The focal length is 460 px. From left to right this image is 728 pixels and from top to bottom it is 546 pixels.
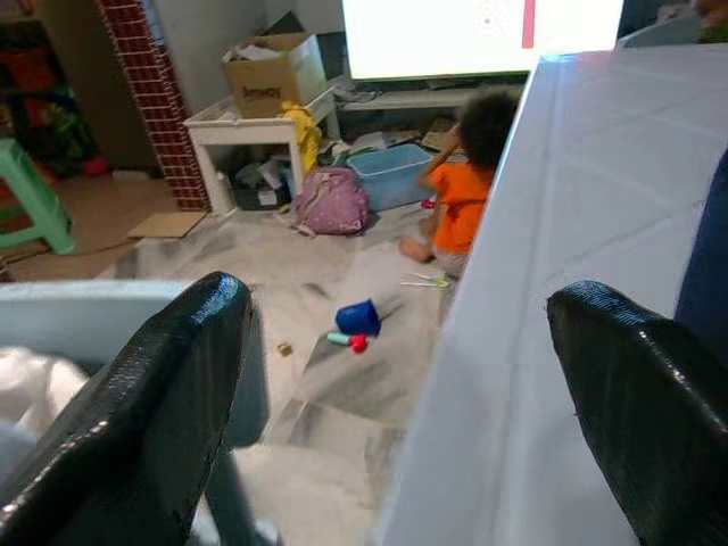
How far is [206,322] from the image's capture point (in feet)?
0.251

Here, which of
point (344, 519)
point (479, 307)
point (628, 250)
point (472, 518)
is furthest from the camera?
point (344, 519)

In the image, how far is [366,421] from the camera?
101.9cm

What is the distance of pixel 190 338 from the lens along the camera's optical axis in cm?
7.0

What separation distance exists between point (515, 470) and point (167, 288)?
13.11 inches

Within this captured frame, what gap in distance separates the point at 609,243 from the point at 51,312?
46.0 centimetres

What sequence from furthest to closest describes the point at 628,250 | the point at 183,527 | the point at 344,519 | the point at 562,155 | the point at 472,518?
1. the point at 344,519
2. the point at 562,155
3. the point at 628,250
4. the point at 472,518
5. the point at 183,527

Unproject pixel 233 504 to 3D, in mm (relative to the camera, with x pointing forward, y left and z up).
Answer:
(534, 150, -273)

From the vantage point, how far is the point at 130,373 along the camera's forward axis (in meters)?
0.062

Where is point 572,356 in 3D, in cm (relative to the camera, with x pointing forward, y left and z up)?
(9.4, -4.3, -1.8)

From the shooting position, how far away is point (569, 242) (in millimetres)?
274

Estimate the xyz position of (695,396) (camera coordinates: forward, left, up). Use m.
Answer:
(0.062, -0.045, -0.017)

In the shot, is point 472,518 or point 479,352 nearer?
point 472,518

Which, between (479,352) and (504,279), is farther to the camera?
(504,279)

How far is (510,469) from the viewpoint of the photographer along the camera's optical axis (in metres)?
0.158

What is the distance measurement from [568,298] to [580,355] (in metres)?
0.012

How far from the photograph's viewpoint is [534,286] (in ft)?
0.798

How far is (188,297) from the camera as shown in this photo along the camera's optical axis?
8.3 centimetres

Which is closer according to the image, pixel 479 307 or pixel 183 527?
pixel 183 527

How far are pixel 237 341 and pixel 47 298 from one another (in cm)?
41.8

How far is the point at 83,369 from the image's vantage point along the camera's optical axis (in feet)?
1.459

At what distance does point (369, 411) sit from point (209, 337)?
101.1 centimetres
